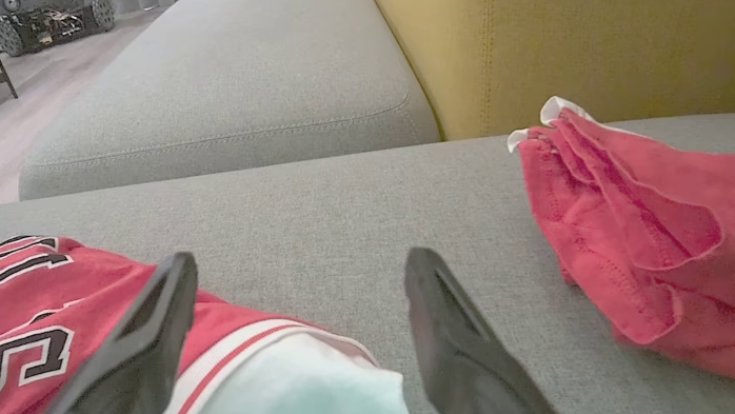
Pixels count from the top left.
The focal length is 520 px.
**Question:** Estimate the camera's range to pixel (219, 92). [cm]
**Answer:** 67.8

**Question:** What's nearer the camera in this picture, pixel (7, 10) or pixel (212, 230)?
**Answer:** pixel (212, 230)

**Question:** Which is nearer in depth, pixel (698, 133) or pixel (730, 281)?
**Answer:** pixel (730, 281)

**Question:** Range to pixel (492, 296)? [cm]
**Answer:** 27.7

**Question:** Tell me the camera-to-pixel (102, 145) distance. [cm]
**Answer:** 62.8

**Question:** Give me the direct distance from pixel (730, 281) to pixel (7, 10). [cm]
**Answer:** 358.8

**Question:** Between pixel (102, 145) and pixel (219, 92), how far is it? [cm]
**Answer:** 16.8

